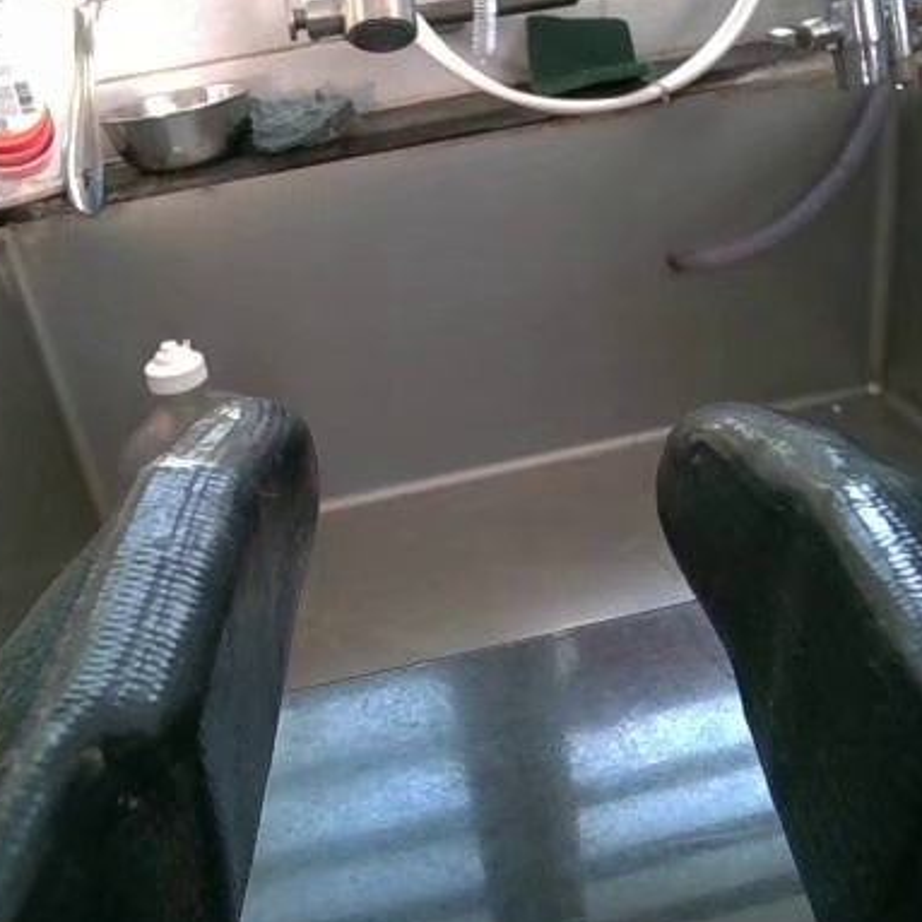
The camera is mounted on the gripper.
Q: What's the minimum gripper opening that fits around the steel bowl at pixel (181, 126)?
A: Maybe 7.3 centimeters.
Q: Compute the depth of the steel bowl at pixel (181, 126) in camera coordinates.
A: It's roughly 50.9 centimeters from the lens.
